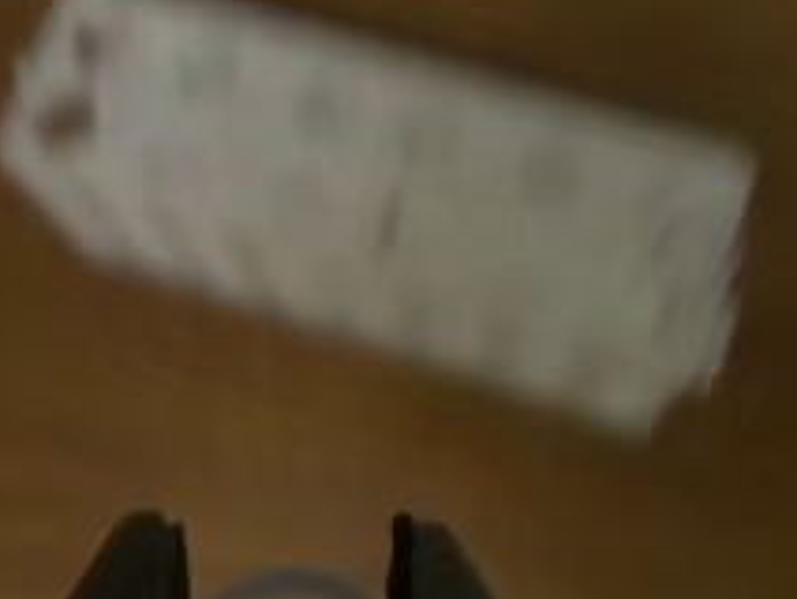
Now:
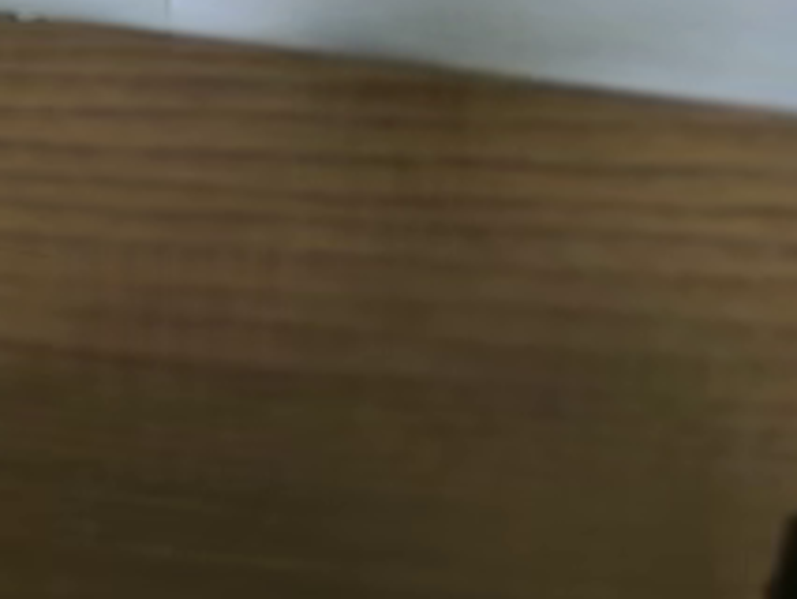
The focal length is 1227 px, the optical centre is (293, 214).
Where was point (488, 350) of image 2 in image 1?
[753, 112]
